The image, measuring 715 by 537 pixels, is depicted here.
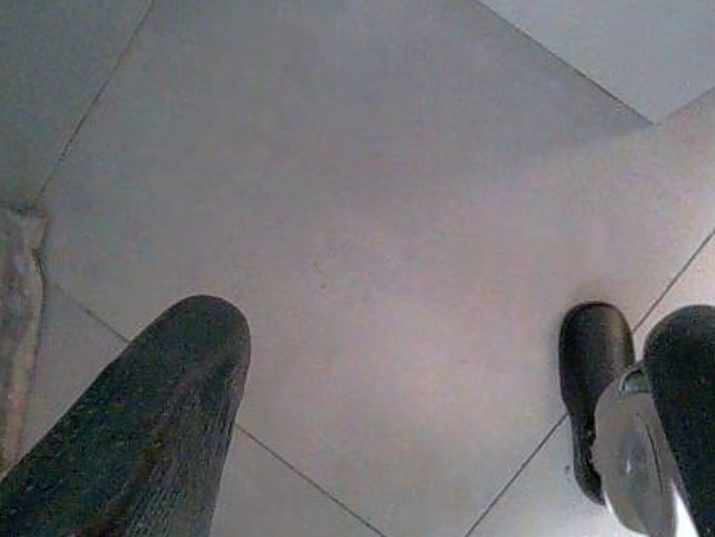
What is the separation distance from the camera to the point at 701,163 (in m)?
0.572

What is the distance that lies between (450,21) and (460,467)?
0.422 meters

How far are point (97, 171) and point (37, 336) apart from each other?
183 millimetres

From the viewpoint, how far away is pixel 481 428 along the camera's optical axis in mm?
618

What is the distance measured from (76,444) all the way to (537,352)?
0.578 meters

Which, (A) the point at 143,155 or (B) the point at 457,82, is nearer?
(B) the point at 457,82

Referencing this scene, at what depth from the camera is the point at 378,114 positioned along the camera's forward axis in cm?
62.9

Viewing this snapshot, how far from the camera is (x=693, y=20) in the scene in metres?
0.389

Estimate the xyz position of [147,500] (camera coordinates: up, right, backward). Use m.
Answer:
(-0.023, -0.021, -0.067)

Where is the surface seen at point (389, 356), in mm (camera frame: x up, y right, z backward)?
(-85, 32, -633)

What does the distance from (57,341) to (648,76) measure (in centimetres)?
61.9

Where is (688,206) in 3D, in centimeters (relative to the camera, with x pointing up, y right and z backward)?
(5.7, 30.1, -57.5)

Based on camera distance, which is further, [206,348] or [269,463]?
[269,463]

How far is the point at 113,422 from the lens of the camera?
7.1 cm

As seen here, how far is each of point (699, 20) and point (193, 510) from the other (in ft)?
1.375

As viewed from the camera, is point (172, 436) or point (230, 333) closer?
point (172, 436)

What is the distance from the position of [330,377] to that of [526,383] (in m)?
0.190

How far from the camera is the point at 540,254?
1.979 feet

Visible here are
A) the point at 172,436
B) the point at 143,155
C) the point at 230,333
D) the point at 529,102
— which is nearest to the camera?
the point at 172,436

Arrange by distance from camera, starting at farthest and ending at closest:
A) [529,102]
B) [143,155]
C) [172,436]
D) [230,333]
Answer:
[143,155] → [529,102] → [230,333] → [172,436]

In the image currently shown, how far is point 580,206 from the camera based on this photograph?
1.949ft

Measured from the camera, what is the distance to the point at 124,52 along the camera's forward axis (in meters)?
0.683

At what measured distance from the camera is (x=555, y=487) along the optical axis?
606mm
